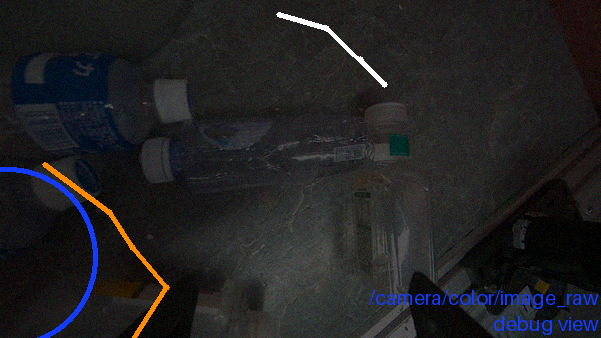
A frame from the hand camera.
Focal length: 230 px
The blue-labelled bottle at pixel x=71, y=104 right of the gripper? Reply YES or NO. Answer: NO
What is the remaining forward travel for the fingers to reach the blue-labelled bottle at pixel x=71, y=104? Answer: 7.3 cm
